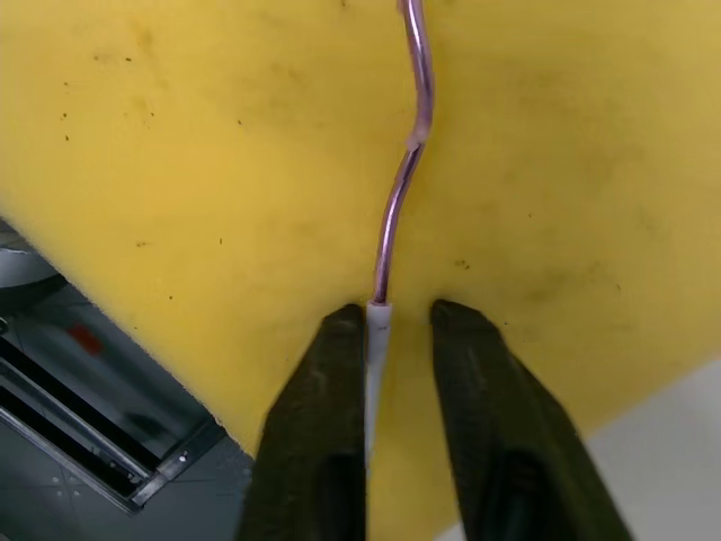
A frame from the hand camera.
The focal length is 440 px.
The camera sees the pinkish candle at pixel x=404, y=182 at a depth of 9.0 centimeters.
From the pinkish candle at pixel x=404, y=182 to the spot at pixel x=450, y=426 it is 4.8 centimeters.
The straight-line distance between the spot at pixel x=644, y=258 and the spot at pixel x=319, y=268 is 7.2 centimeters.
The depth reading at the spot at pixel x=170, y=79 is 8.9 centimeters.
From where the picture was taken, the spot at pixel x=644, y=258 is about 9.6 centimeters away.
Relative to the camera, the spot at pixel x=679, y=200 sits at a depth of 9.2 centimeters.
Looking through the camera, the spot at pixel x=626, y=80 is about 8.8 centimeters away.
